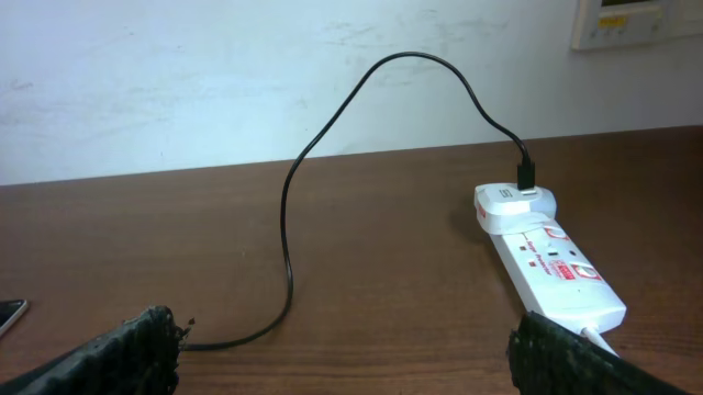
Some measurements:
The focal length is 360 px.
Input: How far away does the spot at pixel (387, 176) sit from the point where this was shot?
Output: Around 21.2 inches.
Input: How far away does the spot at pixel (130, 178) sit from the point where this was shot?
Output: Around 24.9 inches.
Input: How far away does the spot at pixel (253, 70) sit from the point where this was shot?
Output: Around 22.0 inches.
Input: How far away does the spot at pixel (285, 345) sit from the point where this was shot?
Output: Around 11.5 inches.
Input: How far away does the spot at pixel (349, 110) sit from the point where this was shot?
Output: Around 23.2 inches.
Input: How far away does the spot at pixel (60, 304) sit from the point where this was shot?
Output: Around 14.2 inches.
